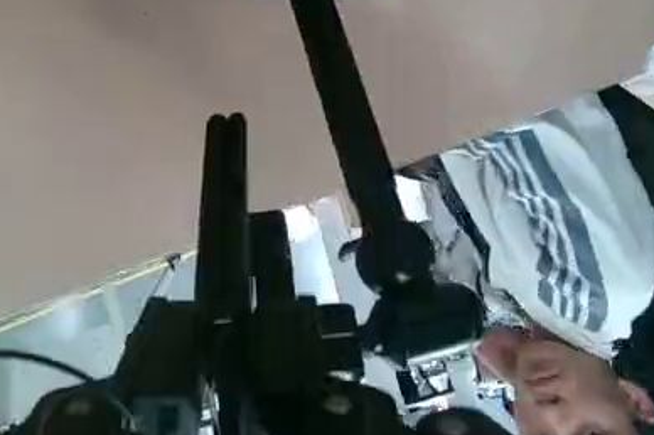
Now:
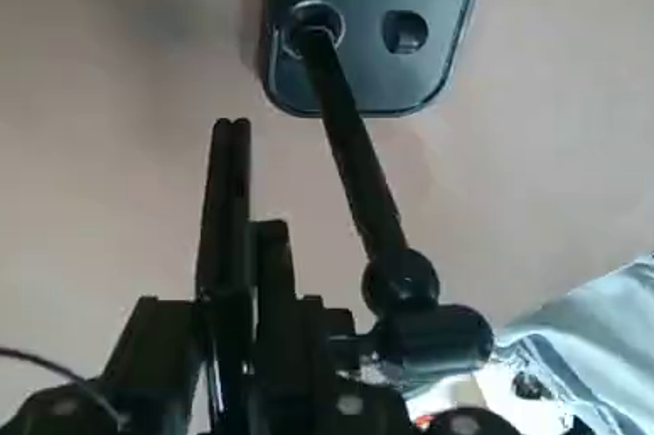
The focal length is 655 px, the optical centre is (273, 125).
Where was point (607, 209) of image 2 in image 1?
[536, 70]
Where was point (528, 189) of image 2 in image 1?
[469, 53]
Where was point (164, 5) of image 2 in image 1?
out of view
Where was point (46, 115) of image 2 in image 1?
out of view
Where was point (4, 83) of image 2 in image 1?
out of view
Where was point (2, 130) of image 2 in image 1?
out of view
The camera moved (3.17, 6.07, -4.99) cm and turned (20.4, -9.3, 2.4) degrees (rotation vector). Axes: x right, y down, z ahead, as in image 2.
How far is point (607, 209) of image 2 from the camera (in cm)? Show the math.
In image 1: (536, 70)
Lens distortion: small
Corrected for the turn = (536, 70) rotated by (-20.4, 9.3, -2.4) degrees = (684, 299)
Shift in y = 299 - 209 = 90 px
Pixels from centre = 299 - 125 = 174 px
Depth = (focal length * move down - pixels from centre * move ahead) / shift = (655 * 6.07 - 174 * (-4.99)) / 90 = (3975.85 - (-868.26)) / 90 = 4844.11 / 90 = 53.8 cm
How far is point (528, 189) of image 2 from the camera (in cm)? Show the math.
In image 1: (469, 53)
Lens distortion: small
Corrected for the turn = (469, 53) rotated by (-20.4, 9.3, -2.4) degrees = (601, 282)
Shift in y = 282 - 189 = 93 px
Pixels from centre = 282 - 125 = 157 px
Depth = (focal length * move down - pixels from centre * move ahead) / shift = (655 * 6.07 - 157 * (-4.99)) / 93 = (3975.85 - (-783.43)) / 93 = 4759.28 / 93 = 51.2 cm
